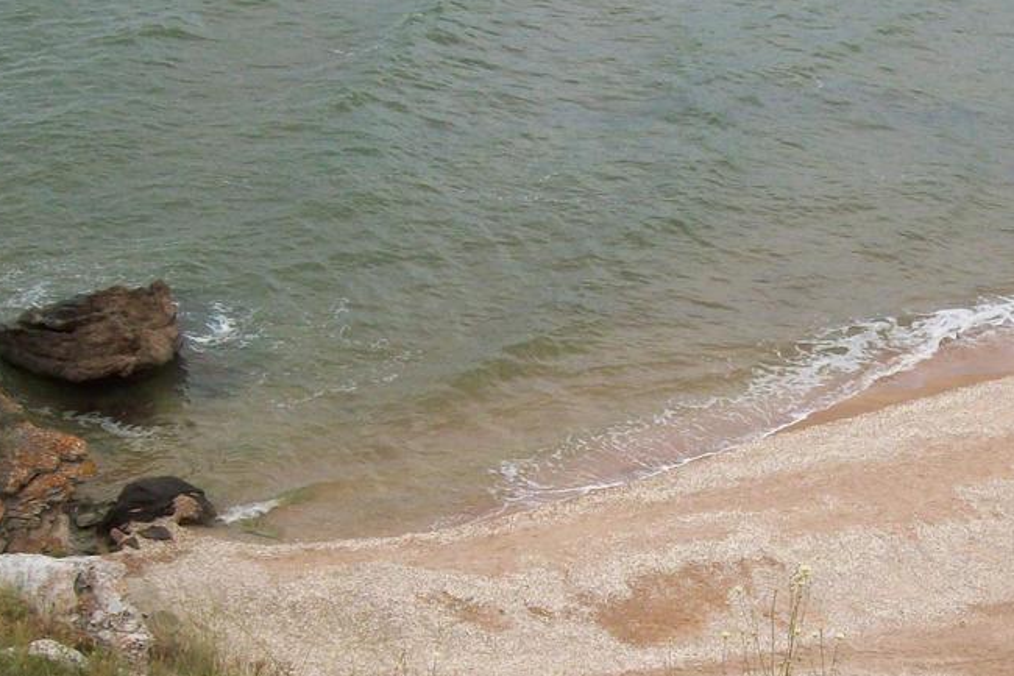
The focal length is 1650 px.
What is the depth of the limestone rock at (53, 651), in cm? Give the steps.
Opposite edges: (28, 643), (87, 661)
Actual size ≈ 35.7 cm
Size in pixels = √((87 − 28)² + (661 − 643)²) = 62 px
Distance from the camera = focal length × actual size ÷ size in pixels = 1650 × 35.7 ÷ 62 = 950.1 cm
